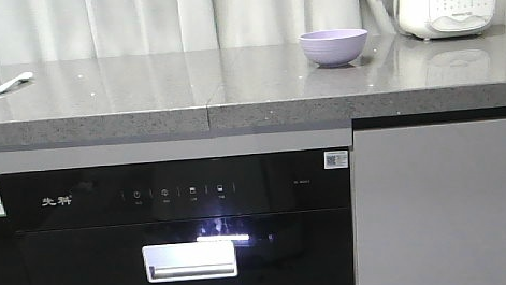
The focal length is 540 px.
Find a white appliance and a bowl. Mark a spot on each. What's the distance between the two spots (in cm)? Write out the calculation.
White appliance: pixel (442, 2), depth ≈ 118.8 cm
Bowl: pixel (334, 47), depth ≈ 101.0 cm
Gap in the image plane ≈ 29.0 cm
Depth gap = 118.8 − 101.0 = 17.8 cm
Straight-line distance = √(gap in the image plane² + depth gap²) = √(29.0² + 17.8²) = 34.0 cm
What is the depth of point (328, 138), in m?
0.88
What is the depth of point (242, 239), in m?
0.96
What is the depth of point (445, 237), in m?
0.96
